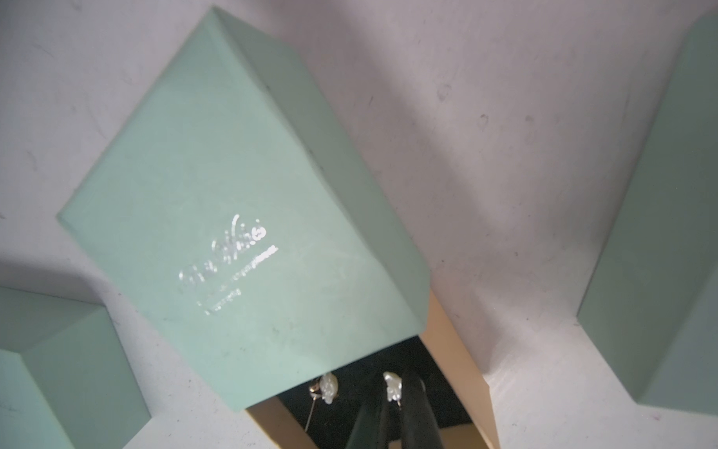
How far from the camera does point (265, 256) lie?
7.2 cm

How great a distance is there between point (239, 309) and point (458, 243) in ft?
0.27

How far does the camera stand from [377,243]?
71mm

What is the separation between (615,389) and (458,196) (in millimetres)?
106

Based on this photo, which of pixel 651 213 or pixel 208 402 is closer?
pixel 651 213

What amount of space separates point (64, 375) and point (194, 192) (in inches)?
6.02

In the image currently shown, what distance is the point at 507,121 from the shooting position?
86mm

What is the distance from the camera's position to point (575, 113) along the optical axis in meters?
0.08

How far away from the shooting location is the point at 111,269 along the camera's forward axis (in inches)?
3.39

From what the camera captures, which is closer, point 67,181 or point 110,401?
point 67,181

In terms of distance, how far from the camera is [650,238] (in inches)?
2.92

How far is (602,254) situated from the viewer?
93 millimetres

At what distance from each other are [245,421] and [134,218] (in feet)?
0.49

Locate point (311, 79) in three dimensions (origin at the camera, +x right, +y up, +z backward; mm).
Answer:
(-16, 46, -93)

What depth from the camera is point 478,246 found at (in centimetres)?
10.2

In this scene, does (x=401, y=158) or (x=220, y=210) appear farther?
(x=401, y=158)

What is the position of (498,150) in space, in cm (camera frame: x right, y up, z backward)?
(4.8, 2.4, -9.0)

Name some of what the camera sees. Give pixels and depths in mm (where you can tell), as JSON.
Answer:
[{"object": "pearl earring", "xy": [390, 386]}, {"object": "mint-green jewelry box", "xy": [234, 219], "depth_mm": 71}]
